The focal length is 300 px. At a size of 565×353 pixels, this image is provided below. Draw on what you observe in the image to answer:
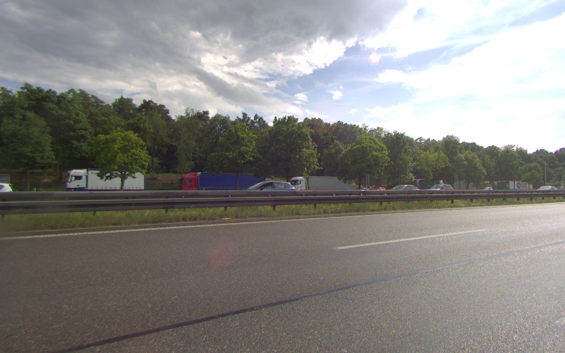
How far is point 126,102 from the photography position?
77200mm

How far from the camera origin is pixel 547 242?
6917mm

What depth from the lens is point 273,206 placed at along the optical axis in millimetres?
11768

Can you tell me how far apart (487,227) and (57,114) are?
60.2m

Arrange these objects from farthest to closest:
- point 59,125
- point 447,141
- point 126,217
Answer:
point 447,141, point 59,125, point 126,217

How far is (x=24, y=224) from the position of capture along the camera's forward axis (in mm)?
7734

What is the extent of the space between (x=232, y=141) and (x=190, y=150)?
118 feet

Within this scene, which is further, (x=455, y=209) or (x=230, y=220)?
(x=455, y=209)

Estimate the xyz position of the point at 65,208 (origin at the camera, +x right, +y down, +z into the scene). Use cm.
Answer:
(-592, 84, 840)

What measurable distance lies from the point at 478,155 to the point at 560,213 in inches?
2975

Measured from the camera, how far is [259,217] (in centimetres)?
1099

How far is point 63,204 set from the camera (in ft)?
27.8

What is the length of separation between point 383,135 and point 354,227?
56661mm

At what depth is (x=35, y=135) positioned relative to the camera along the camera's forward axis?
42.3 m

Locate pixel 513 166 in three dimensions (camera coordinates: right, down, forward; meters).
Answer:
(60.95, -2.48, 78.92)

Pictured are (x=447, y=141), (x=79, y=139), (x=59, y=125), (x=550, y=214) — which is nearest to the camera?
(x=550, y=214)

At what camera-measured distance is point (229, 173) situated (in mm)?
56600

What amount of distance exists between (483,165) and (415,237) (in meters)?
83.7

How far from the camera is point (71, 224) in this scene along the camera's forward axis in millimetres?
8142

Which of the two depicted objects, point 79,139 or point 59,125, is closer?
point 59,125

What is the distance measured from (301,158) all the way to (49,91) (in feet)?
146

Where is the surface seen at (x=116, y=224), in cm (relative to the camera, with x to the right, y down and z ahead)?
(-472, 132, 872)

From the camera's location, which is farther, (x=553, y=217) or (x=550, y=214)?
(x=550, y=214)
